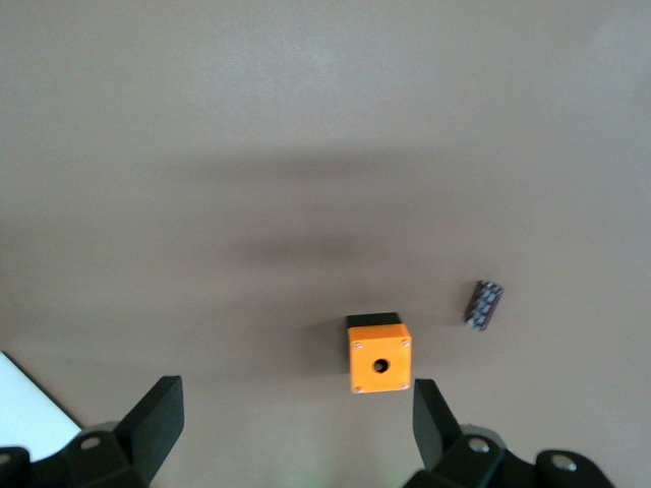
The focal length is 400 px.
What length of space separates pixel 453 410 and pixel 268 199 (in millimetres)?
423

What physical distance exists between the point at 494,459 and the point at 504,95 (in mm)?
450

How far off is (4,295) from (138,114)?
29.4 cm

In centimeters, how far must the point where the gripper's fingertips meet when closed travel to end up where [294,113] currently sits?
35.1

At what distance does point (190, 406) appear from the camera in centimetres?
56.5

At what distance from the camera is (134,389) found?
0.550 m

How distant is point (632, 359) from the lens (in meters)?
0.589

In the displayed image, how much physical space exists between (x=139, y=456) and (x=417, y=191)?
0.422 meters

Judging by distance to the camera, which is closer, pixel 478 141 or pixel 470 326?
pixel 478 141

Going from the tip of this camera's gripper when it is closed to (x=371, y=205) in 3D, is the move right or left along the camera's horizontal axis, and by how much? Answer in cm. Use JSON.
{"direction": "right", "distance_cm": 6.4}

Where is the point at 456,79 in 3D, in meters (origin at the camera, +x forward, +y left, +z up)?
(0.444, -0.145, 0.188)

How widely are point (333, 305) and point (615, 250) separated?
39.0 centimetres

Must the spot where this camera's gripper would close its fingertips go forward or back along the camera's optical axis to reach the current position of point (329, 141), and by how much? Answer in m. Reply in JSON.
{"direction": "forward", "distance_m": 0.293}

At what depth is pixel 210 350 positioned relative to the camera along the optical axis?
0.536m

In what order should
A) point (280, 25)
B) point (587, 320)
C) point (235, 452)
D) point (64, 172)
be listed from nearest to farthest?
point (280, 25) → point (64, 172) → point (587, 320) → point (235, 452)

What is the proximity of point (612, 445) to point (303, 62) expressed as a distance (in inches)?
29.92

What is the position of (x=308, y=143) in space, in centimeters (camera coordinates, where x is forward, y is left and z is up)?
(45.6, 2.2, 11.8)

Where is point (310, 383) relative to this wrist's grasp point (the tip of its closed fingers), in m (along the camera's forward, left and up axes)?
(0.401, 0.014, -0.139)

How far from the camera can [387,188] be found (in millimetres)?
479

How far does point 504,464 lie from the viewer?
101mm

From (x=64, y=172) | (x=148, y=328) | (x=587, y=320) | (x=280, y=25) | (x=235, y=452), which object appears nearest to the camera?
(x=280, y=25)

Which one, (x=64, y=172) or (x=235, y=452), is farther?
(x=235, y=452)

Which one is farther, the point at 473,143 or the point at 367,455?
the point at 367,455

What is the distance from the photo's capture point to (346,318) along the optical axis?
1.750ft

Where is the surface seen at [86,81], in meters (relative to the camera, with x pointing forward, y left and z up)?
(0.419, 0.259, 0.176)

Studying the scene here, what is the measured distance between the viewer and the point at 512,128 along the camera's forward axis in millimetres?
465

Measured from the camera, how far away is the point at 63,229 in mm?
470
